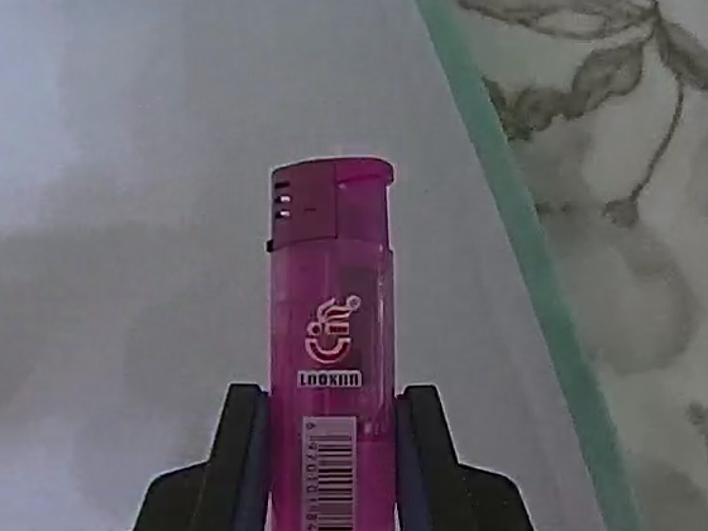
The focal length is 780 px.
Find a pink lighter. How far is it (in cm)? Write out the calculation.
Pixel: (329, 400)
Edge pixels: (271, 405), (393, 405)
Size in pixels = 393 - 271 = 122 px
Physical size ≈ 1.8 cm
Depth = focal length × physical size / size in pixels = 780 × 1.8 / 122 = 11.5 cm
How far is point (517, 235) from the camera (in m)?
0.160
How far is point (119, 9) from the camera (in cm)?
21.1
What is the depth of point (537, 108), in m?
0.204
